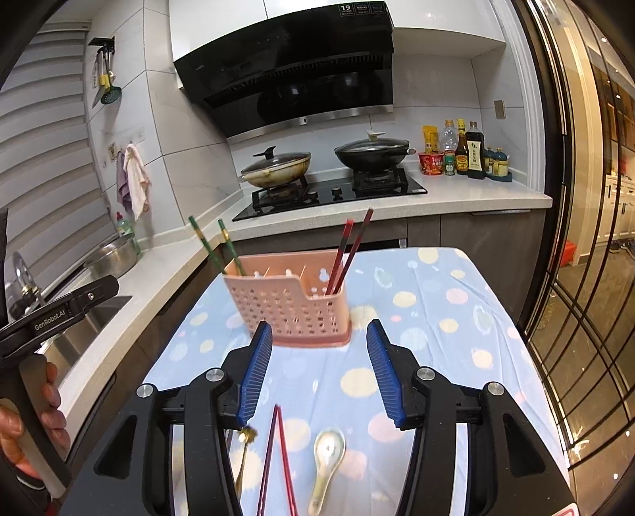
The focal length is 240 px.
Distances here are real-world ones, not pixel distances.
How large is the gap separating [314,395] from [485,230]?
0.800 meters

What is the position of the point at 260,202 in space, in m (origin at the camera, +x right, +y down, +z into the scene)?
(-0.259, -0.285, 1.042)

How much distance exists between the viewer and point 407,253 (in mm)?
562

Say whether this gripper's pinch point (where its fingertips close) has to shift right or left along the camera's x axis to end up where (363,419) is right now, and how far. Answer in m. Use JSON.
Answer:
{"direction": "right", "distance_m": 0.055}

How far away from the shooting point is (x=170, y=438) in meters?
0.057

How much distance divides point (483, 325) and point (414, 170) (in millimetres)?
1050

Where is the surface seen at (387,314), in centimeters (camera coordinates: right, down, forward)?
(12.3, 8.6, 42.7)

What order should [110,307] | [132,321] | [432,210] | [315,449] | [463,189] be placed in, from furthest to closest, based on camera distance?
[463,189], [432,210], [110,307], [132,321], [315,449]

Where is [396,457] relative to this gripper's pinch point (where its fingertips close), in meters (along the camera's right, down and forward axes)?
(0.089, 0.184, 0.082)

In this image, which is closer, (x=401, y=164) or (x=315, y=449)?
(x=315, y=449)

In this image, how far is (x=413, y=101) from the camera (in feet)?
3.278

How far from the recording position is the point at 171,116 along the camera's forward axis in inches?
28.88

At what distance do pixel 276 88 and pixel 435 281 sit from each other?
105.3cm

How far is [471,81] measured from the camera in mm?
857

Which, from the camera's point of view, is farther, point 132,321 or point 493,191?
point 493,191

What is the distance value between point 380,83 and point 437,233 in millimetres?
738

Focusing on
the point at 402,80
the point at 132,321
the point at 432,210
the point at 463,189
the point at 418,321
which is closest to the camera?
the point at 418,321

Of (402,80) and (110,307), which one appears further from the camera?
(402,80)

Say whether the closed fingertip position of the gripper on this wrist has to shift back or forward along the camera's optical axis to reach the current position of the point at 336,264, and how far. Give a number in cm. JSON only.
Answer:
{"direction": "forward", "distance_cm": 21.2}

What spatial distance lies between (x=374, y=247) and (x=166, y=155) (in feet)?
2.826

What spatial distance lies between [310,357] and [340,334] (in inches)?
2.39

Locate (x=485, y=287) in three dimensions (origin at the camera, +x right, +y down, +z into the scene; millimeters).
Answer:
(343, 42, 424)

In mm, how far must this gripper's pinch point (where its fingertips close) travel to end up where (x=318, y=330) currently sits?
258

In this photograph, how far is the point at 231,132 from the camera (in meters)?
1.113

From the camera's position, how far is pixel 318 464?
0.219m

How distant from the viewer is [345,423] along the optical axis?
267 millimetres

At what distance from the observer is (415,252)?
1.831 ft
